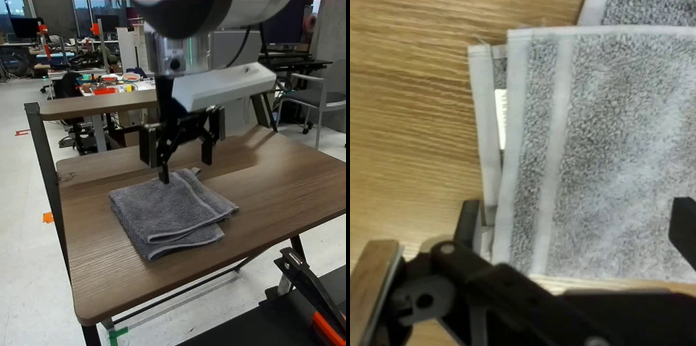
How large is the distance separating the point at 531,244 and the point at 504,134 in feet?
0.301

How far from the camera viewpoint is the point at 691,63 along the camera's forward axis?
220 mm

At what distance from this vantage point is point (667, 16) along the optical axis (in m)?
0.213

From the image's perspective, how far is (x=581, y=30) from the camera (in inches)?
8.48

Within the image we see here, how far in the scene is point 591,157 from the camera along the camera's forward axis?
25.0cm

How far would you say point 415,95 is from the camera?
0.782ft

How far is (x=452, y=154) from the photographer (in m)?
0.254

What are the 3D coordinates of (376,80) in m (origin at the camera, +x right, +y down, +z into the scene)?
(-0.098, -0.062, 0.235)

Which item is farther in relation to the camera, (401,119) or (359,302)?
(401,119)

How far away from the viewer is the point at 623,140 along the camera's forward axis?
24.3 centimetres

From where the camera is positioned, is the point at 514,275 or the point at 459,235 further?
the point at 459,235

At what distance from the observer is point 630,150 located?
0.246 m

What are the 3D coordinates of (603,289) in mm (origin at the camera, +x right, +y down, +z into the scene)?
(66, 96, 292)

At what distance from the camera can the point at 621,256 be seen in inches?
10.93

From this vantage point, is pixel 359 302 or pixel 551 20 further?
pixel 551 20

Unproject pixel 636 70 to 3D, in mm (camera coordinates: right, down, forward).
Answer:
(72, -65, 224)

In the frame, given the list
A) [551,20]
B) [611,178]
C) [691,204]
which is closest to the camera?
[691,204]

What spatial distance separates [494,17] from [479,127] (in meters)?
0.071

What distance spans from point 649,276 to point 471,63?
0.212 meters

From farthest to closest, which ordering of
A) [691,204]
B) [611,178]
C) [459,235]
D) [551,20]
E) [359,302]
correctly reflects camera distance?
[611,178] → [551,20] → [691,204] → [459,235] → [359,302]

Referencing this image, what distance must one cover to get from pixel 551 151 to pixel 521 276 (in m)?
0.163

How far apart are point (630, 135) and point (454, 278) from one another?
177 mm

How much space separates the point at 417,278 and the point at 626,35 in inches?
7.28
